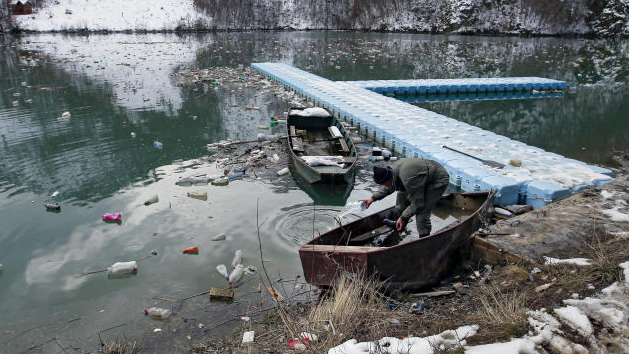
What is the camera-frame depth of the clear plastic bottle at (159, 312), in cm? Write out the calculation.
Opposite edges: (143, 310), (171, 315)
Actual span parallel to the image plane: about 37.3 cm
Span in pixels = sqrt((171 - 143)^2 + (315 - 310)^2) = 28 px
Focal length: about 420 px
Depth = focal length * actual span / span in pixels = 420 * 37.3 / 28 = 559.5 cm
